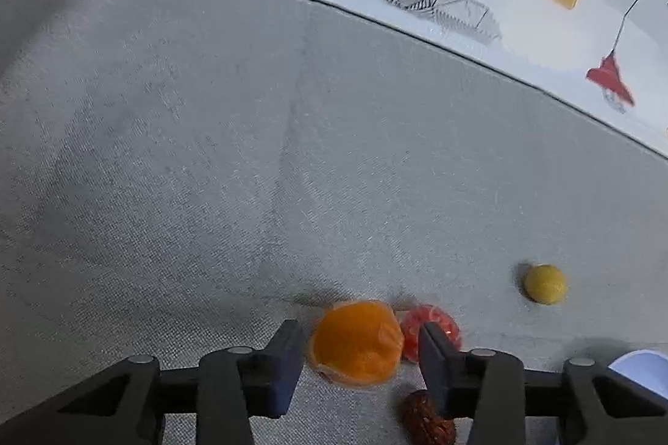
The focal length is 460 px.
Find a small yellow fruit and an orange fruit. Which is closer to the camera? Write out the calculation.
Small yellow fruit: pixel (545, 283), depth ≈ 26.6 cm
Orange fruit: pixel (357, 342), depth ≈ 18.1 cm
Compare the depths: 18.1 < 26.6
Closer to the camera: orange fruit
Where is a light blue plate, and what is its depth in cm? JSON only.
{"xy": [660, 379], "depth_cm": 27.4}
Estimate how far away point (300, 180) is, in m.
0.236
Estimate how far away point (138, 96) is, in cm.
21.5
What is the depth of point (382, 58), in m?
0.298
